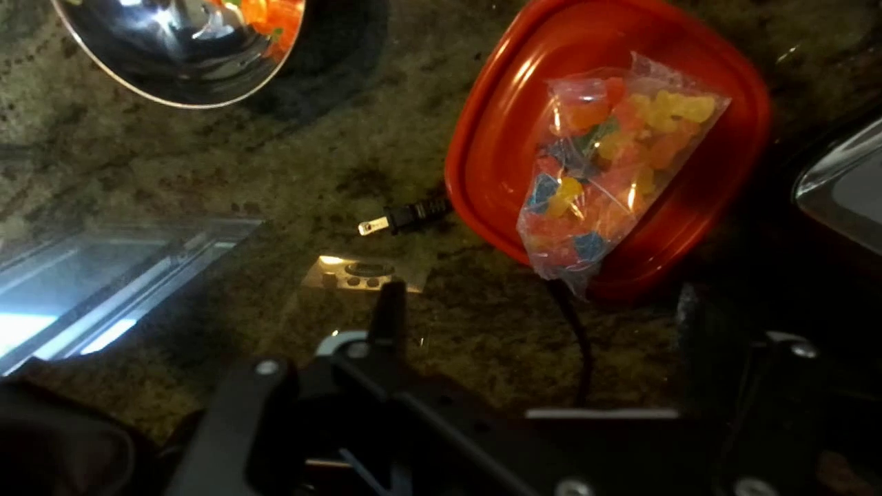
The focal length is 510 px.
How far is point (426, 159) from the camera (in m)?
0.306
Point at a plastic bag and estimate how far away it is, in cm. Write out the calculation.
Position in the image: (635, 116)
Opposite edges: (524, 244), (660, 64)
Size in pixels = sqrt((660 - 524)**2 + (244 - 64)**2) = 226 px
Physical size ~ 11.2 cm
Depth = focal length * physical size / size in pixels = 510 * 11.2 / 226 = 25.3 cm
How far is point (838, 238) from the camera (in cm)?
21.7
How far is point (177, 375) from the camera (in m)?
0.403
